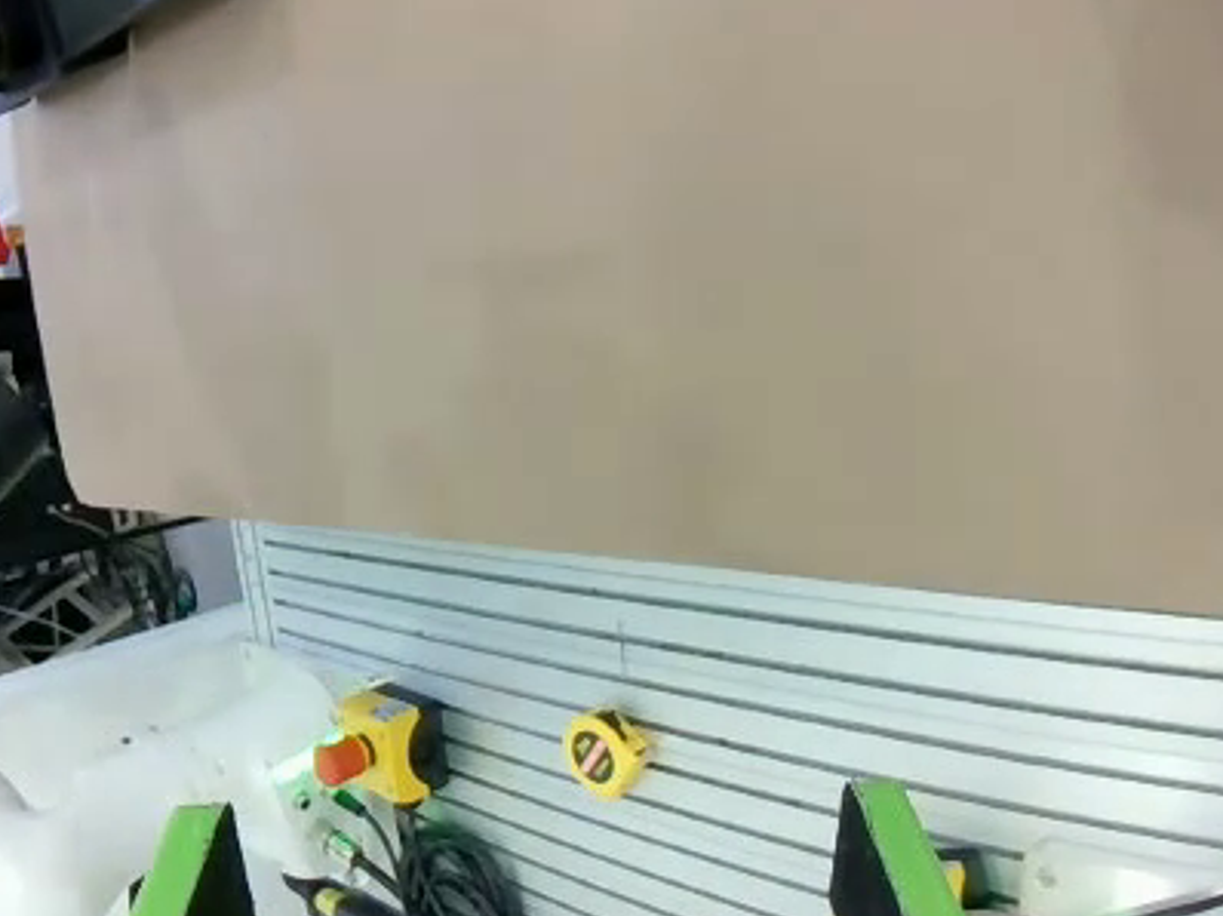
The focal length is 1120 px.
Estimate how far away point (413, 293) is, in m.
0.61
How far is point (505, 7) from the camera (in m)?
0.51
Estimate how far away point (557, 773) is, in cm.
83.4
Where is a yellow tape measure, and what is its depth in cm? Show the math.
Location: (600, 745)
Edges: (573, 720), (632, 778)
Size in the image = sqrt((632 - 573)^2 + (778 - 720)^2) = 83 px
Physical size: about 5.8 cm
Distance = focal length * physical size / size in the image = 1120 * 5.8 / 83 = 78.3 cm
